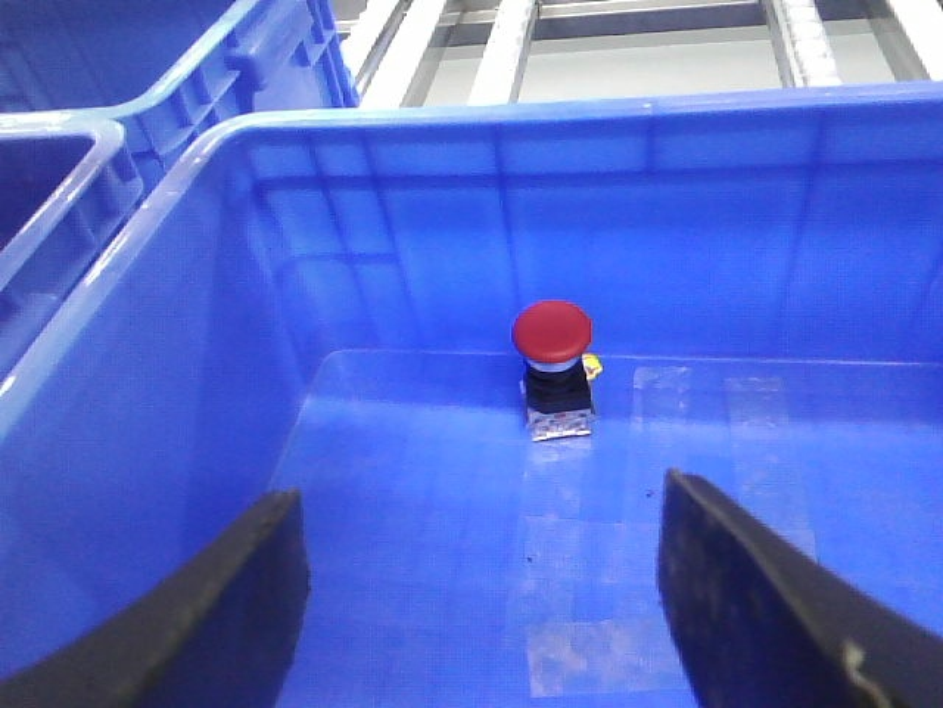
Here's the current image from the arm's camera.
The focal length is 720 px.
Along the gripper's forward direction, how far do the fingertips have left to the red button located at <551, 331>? 21.9 cm
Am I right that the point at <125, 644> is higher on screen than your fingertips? no
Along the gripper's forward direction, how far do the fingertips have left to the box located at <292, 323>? 29.1 cm
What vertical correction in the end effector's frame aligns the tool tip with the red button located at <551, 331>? down by 4.5 cm
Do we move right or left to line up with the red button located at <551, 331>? right
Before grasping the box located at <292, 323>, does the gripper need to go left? yes
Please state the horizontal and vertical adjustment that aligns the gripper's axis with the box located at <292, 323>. left by 10.2 cm / down by 6.6 cm
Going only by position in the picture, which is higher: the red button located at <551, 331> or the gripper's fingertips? the red button located at <551, 331>
